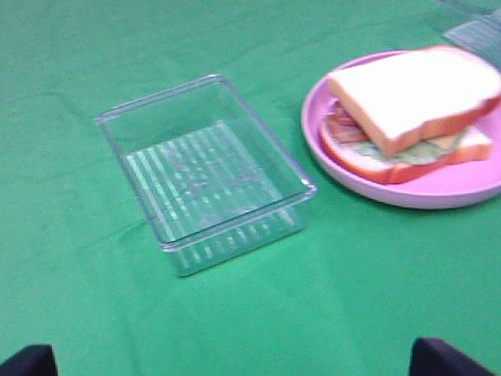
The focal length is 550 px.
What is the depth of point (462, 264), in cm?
42.9
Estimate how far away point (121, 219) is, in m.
0.492
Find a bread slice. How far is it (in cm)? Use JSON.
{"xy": [408, 97], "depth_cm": 48.0}
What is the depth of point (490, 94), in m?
0.472
